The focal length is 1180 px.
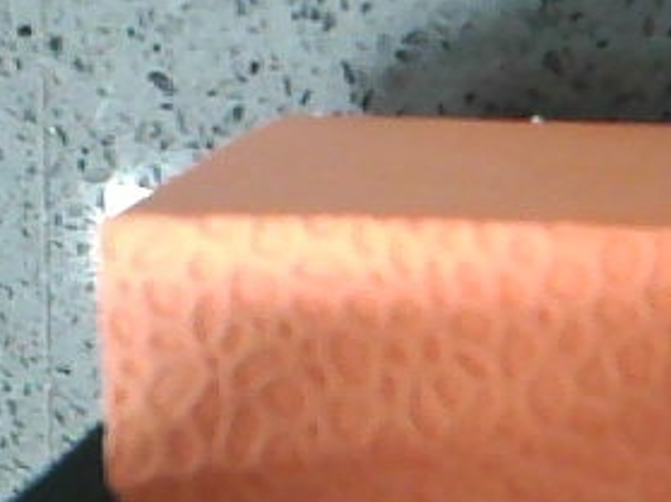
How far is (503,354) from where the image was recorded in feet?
0.30

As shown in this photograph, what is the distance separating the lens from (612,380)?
3.51 inches

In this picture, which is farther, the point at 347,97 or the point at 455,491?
the point at 347,97

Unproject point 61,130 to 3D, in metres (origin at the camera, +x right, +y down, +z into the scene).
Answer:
(-0.041, -0.018, 0.182)

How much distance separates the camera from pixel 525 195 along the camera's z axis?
0.317 ft

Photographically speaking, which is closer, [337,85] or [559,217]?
[559,217]

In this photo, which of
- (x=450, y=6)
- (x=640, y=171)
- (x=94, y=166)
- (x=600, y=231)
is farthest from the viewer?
(x=94, y=166)

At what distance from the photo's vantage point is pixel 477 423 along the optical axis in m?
0.09

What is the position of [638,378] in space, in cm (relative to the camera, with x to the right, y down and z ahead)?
(2.3, 1.0, 8.9)

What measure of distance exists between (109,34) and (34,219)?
3.1 centimetres

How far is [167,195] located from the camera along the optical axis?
10.0cm

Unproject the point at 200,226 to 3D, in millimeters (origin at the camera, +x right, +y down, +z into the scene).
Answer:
(-10, -2, 93)

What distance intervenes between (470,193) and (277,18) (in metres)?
0.08

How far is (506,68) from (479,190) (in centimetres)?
6.3

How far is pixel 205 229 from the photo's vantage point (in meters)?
0.09

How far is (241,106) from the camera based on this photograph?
172mm

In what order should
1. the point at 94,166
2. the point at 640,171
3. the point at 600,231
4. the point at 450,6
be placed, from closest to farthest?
the point at 600,231 → the point at 640,171 → the point at 450,6 → the point at 94,166

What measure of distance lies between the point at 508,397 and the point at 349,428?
1.3 cm

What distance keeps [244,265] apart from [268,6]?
82 millimetres

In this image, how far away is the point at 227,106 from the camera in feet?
0.57

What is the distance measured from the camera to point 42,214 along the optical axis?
18.7 cm

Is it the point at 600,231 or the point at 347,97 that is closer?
the point at 600,231
